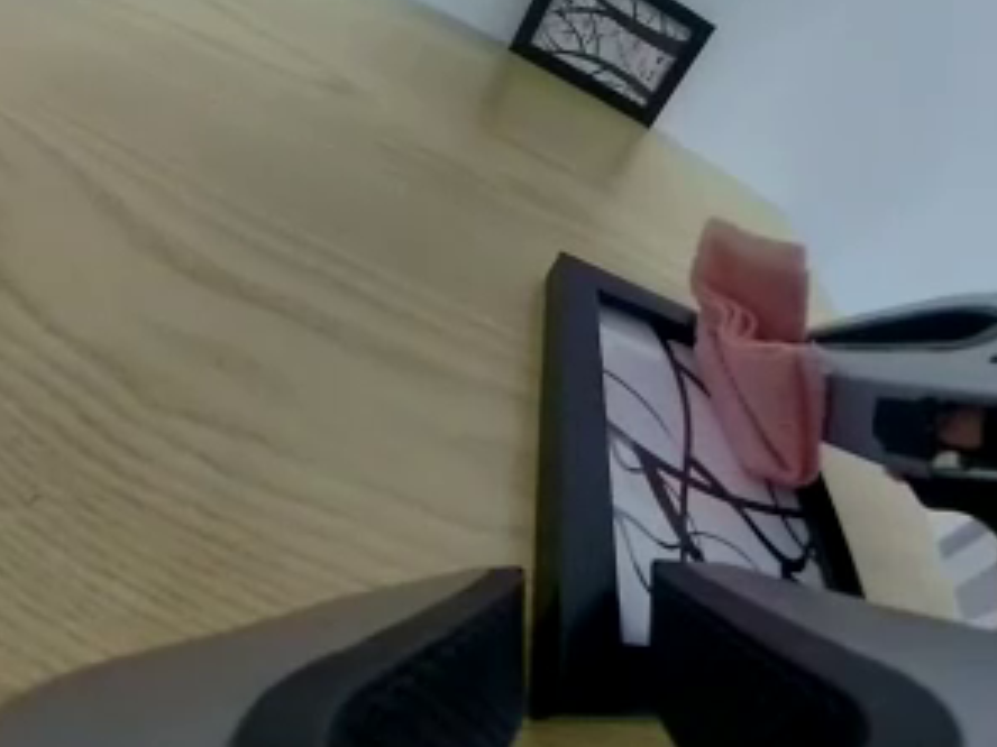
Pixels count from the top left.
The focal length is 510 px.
Operator: I want to know how far the pink cloth at pixel column 759, row 365 is from the camera. In mm, please. Reply in plain English.
Robot: Its depth is about 165 millimeters.
Operator: From the image, estimate how long the pink cloth at pixel column 759, row 365 really is. In mm, please. Reply in plain English.
Robot: 87 millimeters.
